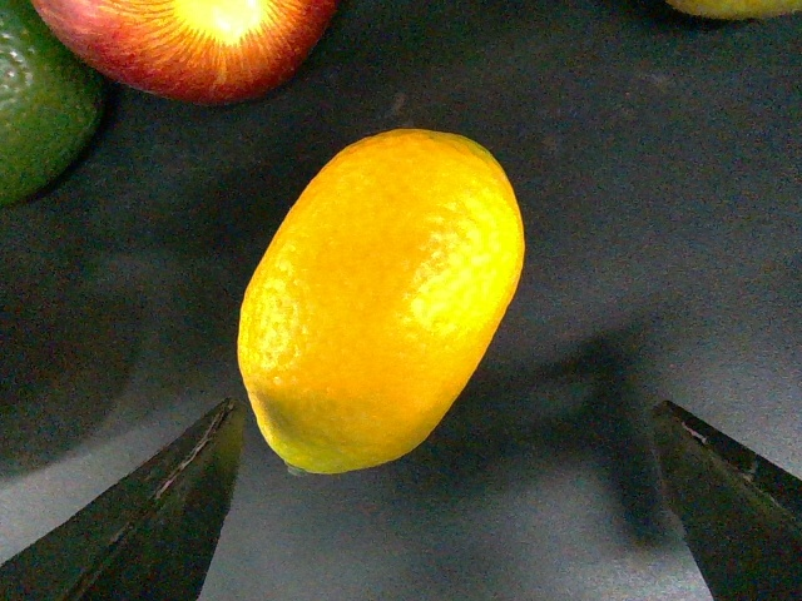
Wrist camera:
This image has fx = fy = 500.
If the camera may only move in a straight line, which of the lemon or the black shelf deck is the shorter trip to bump? The lemon
Sliding the black shelf deck away from the red apple? Push it right or left, as the camera sees it? Right
Suppose someone at the camera is told the black shelf deck is rightward of the red apple. Were they told the truth? Yes
If the green fruit near (38, 113) were turned to face toward the lemon, which way would it face in the image, left or right? Right
With a gradient filter shading the upper part of the frame, which of the black shelf deck or the red apple receives heavier shading? The red apple
If the camera were pointing due south, would the lemon be west or east of the green fruit near (38, 113)? West
